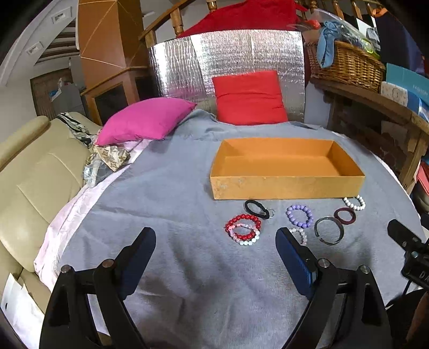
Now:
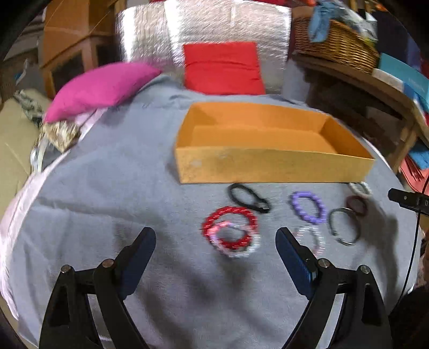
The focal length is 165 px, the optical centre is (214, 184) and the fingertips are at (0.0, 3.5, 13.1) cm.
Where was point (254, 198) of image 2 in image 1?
[261, 209]
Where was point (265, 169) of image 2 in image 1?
[273, 190]
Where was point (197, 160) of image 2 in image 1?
[225, 184]
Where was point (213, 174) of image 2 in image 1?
[236, 193]
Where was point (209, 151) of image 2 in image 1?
[234, 178]
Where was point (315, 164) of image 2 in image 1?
[313, 185]
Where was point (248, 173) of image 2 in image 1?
[260, 193]
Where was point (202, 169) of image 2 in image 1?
[228, 190]
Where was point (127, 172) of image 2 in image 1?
[175, 190]
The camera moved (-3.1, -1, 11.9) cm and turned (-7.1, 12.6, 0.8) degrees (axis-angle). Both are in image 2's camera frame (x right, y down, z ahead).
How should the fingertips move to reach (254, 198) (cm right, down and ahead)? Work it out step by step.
Match in image 1: (261, 209)
Lens distortion: too large to triangulate
Estimated depth: about 22.2 cm
Right of the camera: about 5.5 cm
Down from the camera: about 2.0 cm
Offset = (right, down, depth) - fingertips = (5.5, 2.0, 22.2) - (0.0, 3.5, 13.1) = (5.5, -1.5, 9.1) cm
Between the fingers? no
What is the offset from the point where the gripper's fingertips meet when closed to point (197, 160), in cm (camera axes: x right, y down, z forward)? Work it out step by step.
Match in image 1: (225, 184)
Lens distortion: too large to triangulate
Estimated depth: about 21.5 cm
Right of the camera = (x - centre x) * depth / focal length = (197 - 214) * 21.5 / 165 = -2.2 cm
Down from the camera = (y - centre y) * depth / focal length = (160 - 184) * 21.5 / 165 = -3.1 cm
Offset = (right, down, depth) - fingertips = (-2.2, -3.1, 21.5) - (0.0, 3.5, 13.1) = (-2.2, -6.6, 8.4) cm
Between the fingers? no
